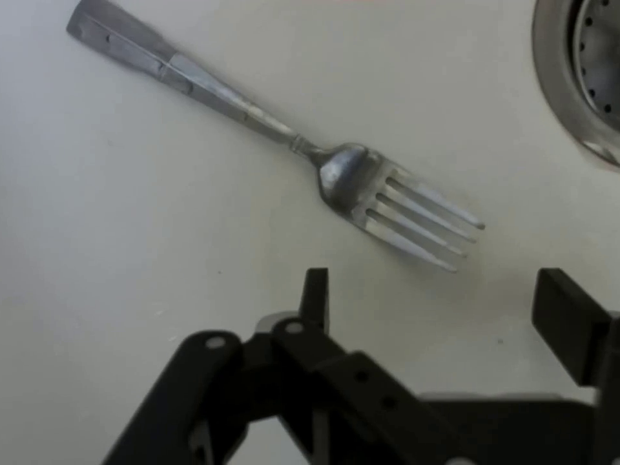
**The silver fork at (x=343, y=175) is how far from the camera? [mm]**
186 millimeters.

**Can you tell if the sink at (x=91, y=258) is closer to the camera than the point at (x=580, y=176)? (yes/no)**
No.

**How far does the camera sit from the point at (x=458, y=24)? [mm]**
181 millimeters.

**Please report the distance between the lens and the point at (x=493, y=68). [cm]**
17.9 centimeters.

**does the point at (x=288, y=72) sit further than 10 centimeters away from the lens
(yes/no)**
Yes.

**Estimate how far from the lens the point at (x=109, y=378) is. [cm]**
20.7 centimeters.

